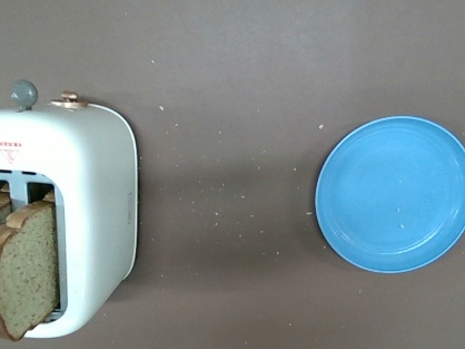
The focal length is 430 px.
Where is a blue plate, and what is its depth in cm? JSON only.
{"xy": [395, 192], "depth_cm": 54.6}
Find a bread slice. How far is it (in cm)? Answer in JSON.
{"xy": [17, 262], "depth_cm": 35.9}
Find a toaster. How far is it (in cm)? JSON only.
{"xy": [71, 145], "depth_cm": 38.5}
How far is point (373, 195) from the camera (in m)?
0.55
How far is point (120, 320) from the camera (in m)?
0.60
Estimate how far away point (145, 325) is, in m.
0.60
